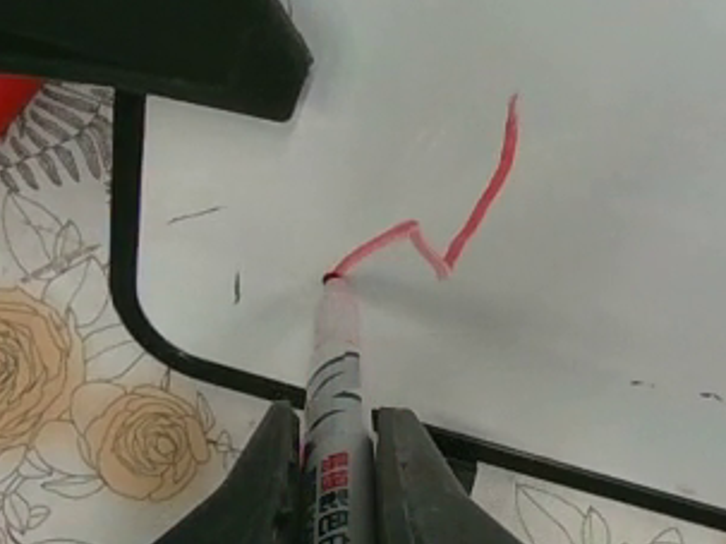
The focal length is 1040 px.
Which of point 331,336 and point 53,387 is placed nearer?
point 331,336

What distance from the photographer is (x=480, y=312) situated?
0.210 m

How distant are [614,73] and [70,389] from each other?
0.142 metres

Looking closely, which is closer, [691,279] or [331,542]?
[331,542]

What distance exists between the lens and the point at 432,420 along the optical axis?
22.8cm

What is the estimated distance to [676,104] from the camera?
17.7 centimetres

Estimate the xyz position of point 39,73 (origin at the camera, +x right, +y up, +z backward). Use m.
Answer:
(-0.049, 0.030, -0.156)

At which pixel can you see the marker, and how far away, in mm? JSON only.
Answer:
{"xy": [331, 355], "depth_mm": 168}

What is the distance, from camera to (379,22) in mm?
182

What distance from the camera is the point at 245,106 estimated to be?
16.8 cm

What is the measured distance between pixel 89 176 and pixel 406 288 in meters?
0.095

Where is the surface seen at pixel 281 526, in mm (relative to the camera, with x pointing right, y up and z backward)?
(-8, -25, -99)

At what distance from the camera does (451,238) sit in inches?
7.95

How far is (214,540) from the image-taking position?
3.66 inches

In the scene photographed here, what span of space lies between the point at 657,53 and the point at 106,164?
0.469 feet

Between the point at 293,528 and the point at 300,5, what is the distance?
4.20 inches

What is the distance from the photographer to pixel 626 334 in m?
0.204

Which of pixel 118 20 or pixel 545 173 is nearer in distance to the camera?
pixel 118 20
